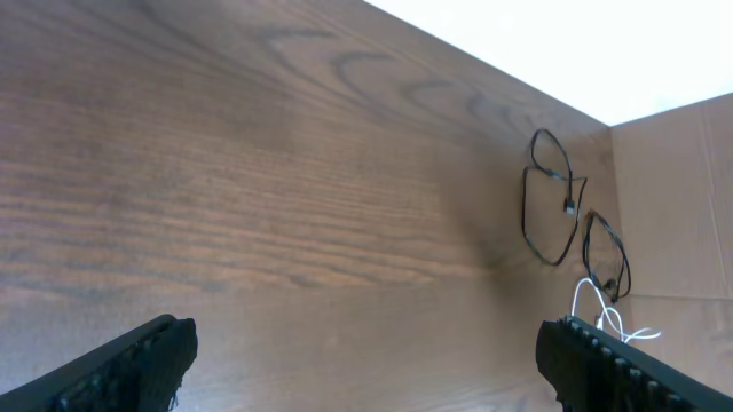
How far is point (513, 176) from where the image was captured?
24.59 inches

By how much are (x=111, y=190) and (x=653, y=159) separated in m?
1.020

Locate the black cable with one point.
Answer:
[527, 212]

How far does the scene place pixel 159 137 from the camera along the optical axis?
307 millimetres

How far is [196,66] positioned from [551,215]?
621 millimetres

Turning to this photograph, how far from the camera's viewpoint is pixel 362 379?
0.395m

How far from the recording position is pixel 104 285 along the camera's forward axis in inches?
10.68

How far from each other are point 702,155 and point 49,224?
1067 mm

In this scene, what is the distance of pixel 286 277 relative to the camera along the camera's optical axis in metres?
0.359

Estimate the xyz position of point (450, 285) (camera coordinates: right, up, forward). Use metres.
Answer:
(0.109, -0.105, 0.496)

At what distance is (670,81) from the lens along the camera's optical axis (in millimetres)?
696

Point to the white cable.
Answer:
(606, 311)

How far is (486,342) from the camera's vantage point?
0.525 meters

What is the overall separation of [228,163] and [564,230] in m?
0.627

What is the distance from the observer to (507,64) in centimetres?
63.2

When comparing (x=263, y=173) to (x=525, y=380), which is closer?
(x=263, y=173)

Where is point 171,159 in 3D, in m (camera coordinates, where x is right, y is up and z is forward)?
(-0.166, 0.039, 0.310)

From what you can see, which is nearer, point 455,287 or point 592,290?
point 455,287

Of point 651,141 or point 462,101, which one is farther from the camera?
point 651,141
